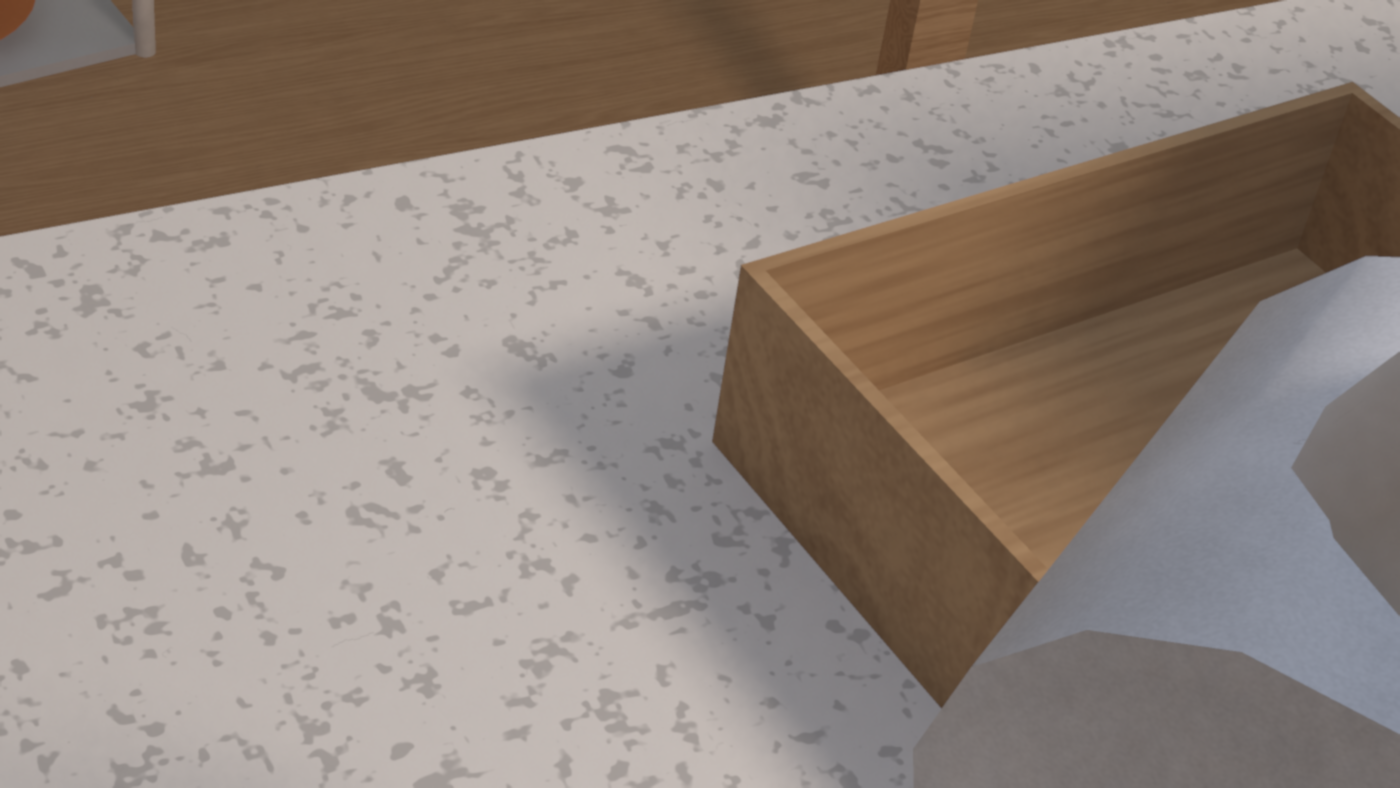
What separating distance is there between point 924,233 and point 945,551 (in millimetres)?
103

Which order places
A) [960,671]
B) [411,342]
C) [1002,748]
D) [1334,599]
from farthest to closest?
[411,342]
[960,671]
[1002,748]
[1334,599]

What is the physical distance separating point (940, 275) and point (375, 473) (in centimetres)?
15.6

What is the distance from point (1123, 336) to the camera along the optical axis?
26.69 inches

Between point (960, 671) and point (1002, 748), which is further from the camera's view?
point (960, 671)

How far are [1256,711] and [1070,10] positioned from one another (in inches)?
93.39

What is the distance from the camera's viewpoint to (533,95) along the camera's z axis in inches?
92.85

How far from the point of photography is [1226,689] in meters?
0.29

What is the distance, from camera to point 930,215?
24.20 inches

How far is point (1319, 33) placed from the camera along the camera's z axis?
2.695ft

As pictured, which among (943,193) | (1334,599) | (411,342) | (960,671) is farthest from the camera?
(943,193)

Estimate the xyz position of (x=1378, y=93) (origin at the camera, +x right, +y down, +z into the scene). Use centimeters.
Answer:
(22.5, -10.0, 79.7)

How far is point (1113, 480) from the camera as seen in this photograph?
0.63m

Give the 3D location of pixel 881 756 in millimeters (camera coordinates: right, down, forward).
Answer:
(42, 84, 554)

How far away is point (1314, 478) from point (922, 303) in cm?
31.9

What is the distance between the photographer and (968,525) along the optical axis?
536 mm

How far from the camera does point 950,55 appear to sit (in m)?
2.13

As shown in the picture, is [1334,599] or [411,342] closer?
[1334,599]

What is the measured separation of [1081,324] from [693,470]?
131 mm

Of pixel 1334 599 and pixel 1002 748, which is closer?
pixel 1334 599

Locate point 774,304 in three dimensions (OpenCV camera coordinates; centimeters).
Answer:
(1.8, -2.2, 58.2)

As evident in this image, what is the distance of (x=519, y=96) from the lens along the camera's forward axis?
235.4 cm

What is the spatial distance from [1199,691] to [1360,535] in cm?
3.0
